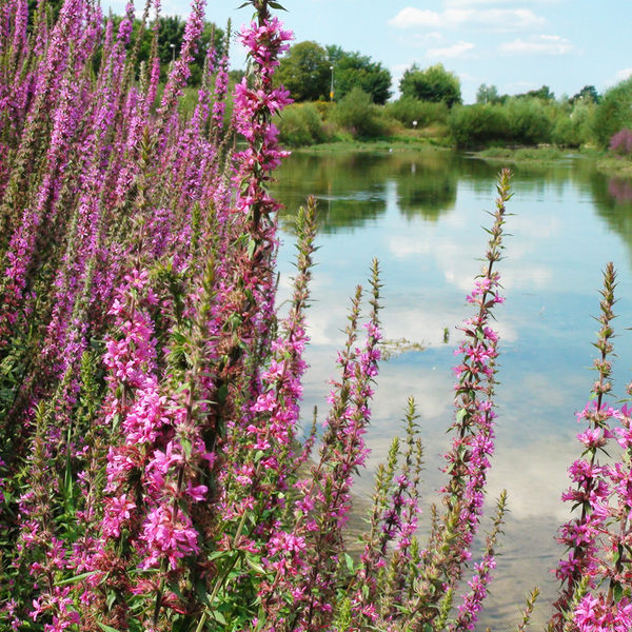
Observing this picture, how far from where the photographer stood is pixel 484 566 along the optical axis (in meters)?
3.30

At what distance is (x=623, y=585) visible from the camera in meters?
1.95

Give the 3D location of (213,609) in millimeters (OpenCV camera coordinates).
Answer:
(-206, 588, 1414)

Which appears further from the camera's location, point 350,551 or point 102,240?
point 350,551

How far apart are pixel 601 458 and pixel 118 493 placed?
5.58 metres

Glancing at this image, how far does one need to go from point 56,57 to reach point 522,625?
146 inches

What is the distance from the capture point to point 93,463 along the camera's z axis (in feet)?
6.63

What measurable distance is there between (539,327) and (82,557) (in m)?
9.25

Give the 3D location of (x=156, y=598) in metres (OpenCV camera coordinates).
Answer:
(-0.31, 0.54, 1.35)

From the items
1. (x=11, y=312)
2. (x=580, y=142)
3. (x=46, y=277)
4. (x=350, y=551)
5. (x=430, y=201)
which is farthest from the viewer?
(x=580, y=142)

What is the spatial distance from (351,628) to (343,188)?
23802 millimetres

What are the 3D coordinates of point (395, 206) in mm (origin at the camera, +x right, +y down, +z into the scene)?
(2389, -3275, 21188)

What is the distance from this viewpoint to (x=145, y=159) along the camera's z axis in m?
1.81

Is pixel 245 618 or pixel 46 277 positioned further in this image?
pixel 46 277

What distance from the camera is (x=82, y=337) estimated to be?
10.1 ft

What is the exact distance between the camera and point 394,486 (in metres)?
3.37

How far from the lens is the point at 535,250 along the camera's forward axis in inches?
633

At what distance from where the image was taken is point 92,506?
6.58ft

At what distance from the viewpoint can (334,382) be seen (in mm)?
2971

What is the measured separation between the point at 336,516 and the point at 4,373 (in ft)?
5.82

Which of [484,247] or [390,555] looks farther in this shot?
[484,247]

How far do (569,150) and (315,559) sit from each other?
71187mm

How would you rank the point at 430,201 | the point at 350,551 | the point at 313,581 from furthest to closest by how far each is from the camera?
1. the point at 430,201
2. the point at 350,551
3. the point at 313,581
